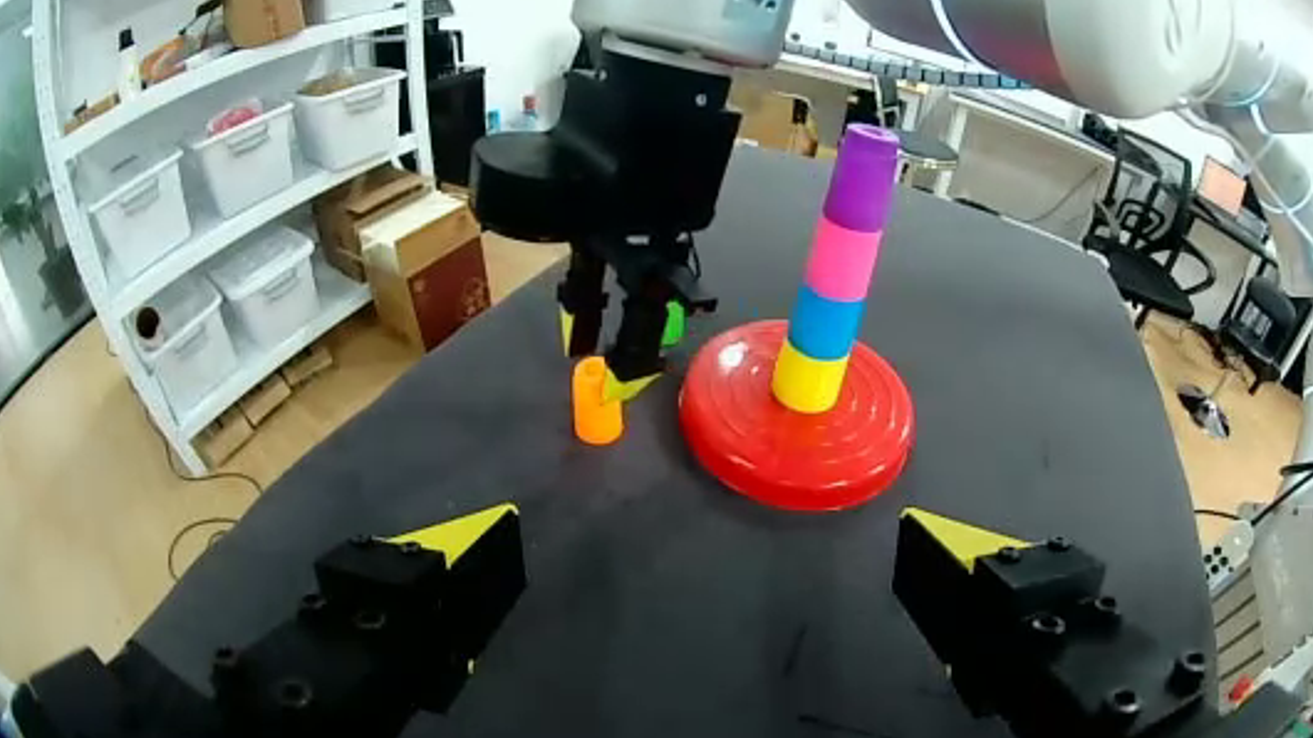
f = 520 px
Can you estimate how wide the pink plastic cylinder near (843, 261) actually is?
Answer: 3.8 cm
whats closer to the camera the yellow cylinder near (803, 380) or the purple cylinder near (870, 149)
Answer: the purple cylinder
